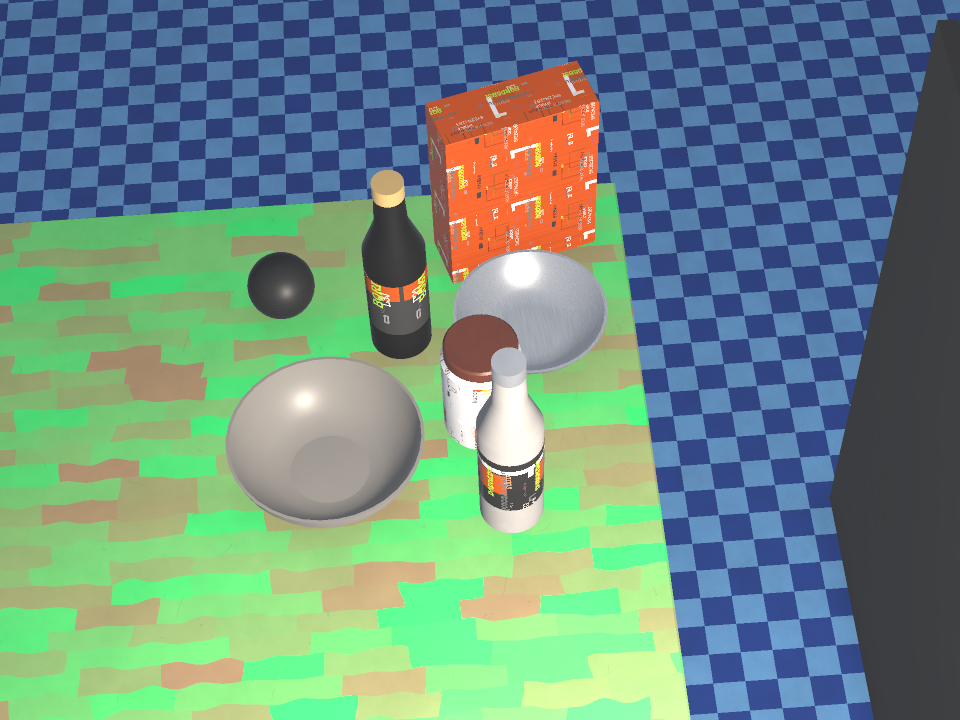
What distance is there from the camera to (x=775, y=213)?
2.946 meters

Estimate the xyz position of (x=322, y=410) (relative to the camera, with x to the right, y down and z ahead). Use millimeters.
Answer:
(-151, 48, 1911)

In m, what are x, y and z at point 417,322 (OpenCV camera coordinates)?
(-0.060, -0.036, 1.923)

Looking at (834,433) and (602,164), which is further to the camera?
(602,164)

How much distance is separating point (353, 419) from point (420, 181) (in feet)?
3.734

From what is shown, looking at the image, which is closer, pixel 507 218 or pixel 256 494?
pixel 256 494

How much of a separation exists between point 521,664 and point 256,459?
322 mm

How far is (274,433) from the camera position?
1.895 metres

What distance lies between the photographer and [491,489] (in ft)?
5.878

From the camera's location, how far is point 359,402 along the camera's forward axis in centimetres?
190.6

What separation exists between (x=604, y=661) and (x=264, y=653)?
303 mm

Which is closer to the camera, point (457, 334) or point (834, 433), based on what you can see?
point (457, 334)

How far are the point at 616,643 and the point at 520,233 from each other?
0.441m

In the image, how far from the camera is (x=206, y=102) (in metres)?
3.103

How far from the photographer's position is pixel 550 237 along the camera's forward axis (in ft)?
6.590

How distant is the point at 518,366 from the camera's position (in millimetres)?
1669

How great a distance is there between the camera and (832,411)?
2.740 meters
